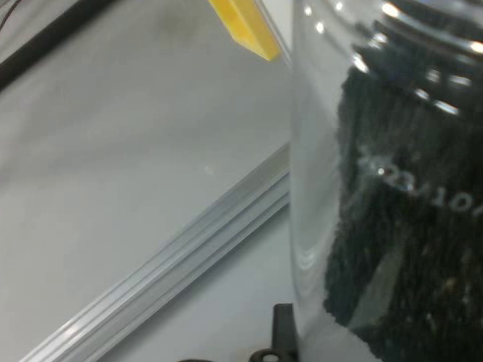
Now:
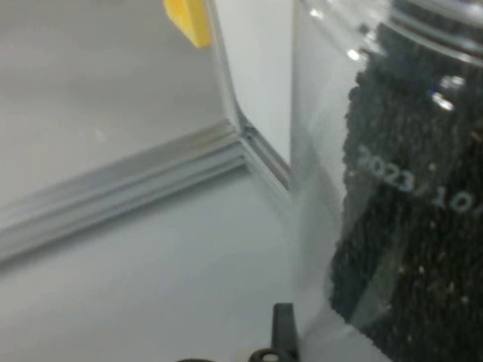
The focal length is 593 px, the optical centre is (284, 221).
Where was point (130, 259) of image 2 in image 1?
[269, 275]
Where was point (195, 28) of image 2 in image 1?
[262, 43]
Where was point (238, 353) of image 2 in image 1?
hidden
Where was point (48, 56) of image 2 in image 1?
[146, 114]
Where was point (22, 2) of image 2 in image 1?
[110, 74]
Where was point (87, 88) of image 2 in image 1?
[186, 131]
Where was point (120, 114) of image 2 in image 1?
[222, 145]
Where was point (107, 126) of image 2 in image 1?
[214, 160]
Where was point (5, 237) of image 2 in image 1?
[159, 287]
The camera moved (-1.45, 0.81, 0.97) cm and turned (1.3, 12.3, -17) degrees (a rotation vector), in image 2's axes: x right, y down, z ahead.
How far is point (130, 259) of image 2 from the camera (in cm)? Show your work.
Same point in image 1: (269, 275)
Lens distortion: small
Corrected for the turn = (269, 275) rotated by (-1.3, -12.3, 17) degrees = (123, 264)
Shift in x = 123 - 130 = -7 px, too small to triangulate
Estimated depth: about 84.1 cm
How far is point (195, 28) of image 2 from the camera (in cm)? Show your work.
Same point in image 1: (262, 43)
Lens distortion: small
Corrected for the turn = (262, 43) rotated by (-1.3, -12.3, 17) degrees = (187, 36)
Shift in x = 187 - 195 = -8 px, too small to triangulate
Estimated depth: about 84.9 cm
